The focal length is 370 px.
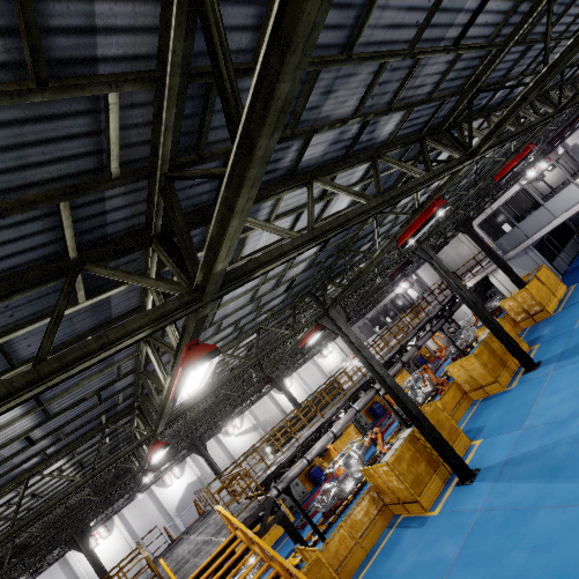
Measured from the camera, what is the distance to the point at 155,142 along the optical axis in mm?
3577

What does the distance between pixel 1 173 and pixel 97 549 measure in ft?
129

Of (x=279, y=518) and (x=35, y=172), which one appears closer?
(x=35, y=172)

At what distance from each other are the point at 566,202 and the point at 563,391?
15.0 metres

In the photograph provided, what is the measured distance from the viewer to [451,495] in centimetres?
1281

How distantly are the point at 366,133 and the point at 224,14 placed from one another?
4.09 metres

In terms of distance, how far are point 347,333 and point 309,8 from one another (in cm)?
1290

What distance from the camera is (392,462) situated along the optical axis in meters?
13.5

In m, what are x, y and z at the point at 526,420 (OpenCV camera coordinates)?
(9.12, 5.06, 13.75)

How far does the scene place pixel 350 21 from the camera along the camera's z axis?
163 inches

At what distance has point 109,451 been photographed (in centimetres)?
1353

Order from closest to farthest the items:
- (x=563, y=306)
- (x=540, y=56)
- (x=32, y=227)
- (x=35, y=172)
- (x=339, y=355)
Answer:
(x=35, y=172) < (x=32, y=227) < (x=540, y=56) < (x=563, y=306) < (x=339, y=355)

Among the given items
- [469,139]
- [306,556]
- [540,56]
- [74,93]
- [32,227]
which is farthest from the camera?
[306,556]

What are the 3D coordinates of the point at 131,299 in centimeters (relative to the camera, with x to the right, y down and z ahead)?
(-240, 18, 566)

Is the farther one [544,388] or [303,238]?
[544,388]

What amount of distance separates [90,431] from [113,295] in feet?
21.0

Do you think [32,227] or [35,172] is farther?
[32,227]

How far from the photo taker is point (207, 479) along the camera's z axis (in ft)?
121

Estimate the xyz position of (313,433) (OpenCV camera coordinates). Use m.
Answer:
(1.28, 7.58, 18.68)

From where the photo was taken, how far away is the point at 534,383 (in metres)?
16.0

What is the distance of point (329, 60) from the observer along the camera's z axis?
4297 millimetres

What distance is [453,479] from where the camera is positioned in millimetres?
13679

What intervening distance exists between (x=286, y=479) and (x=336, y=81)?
53.5 feet
